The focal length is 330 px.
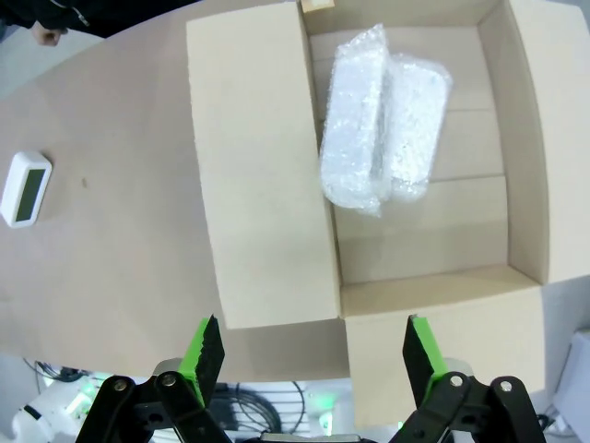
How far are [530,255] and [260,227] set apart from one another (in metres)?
0.333

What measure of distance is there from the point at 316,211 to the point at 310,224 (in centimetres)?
1.4

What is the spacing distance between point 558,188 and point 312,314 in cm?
31.3

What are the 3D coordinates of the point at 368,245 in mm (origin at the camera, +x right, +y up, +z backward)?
(96, -22, -434)

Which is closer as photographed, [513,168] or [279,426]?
[513,168]

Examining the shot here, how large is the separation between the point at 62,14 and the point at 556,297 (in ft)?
6.784

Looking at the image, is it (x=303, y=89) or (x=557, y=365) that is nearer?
(x=303, y=89)

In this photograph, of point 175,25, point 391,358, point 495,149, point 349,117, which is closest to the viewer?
point 349,117

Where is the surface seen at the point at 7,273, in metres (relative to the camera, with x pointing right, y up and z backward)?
(-0.644, -0.099, -0.545)

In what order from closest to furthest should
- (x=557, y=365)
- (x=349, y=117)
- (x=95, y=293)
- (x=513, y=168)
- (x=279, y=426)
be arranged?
(x=349, y=117) → (x=513, y=168) → (x=95, y=293) → (x=279, y=426) → (x=557, y=365)

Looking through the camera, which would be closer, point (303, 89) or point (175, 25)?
point (303, 89)

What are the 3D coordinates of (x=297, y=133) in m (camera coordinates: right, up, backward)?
(0.002, 0.093, -0.317)

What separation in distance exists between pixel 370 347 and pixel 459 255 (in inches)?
7.34

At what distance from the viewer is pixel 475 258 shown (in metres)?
0.418

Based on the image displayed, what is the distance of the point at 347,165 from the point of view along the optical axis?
0.986ft

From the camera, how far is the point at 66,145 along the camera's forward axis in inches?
18.63

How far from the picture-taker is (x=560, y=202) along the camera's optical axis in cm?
29.5

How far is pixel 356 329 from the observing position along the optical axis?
1.144 feet

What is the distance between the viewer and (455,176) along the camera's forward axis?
0.406 metres

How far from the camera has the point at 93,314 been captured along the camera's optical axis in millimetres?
519

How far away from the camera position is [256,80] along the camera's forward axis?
1.015ft

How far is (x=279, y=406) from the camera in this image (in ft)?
2.179

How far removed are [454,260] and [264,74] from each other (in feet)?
1.105
